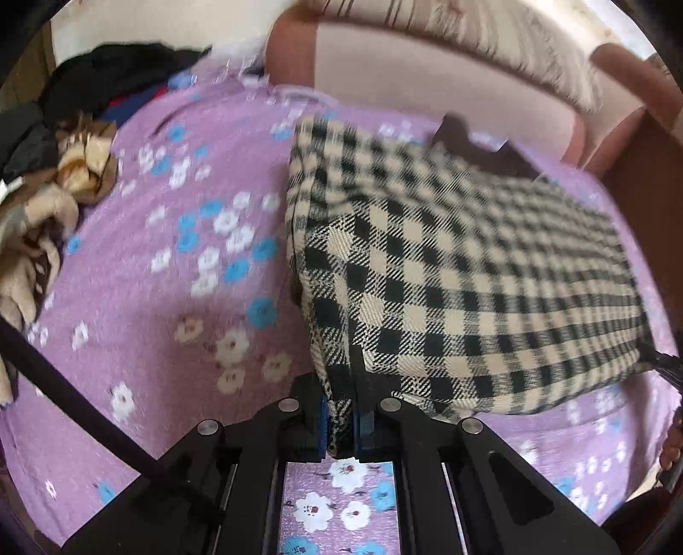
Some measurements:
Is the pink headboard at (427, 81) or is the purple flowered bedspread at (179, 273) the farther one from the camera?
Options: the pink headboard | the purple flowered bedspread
the pink headboard
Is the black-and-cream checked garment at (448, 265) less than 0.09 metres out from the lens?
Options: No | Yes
No
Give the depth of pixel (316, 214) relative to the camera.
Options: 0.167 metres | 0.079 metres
0.167 metres
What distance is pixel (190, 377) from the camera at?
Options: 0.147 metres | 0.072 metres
0.147 metres
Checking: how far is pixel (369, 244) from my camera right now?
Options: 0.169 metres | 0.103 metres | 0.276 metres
0.169 metres
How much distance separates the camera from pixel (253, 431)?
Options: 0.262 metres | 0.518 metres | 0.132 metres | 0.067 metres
0.067 metres
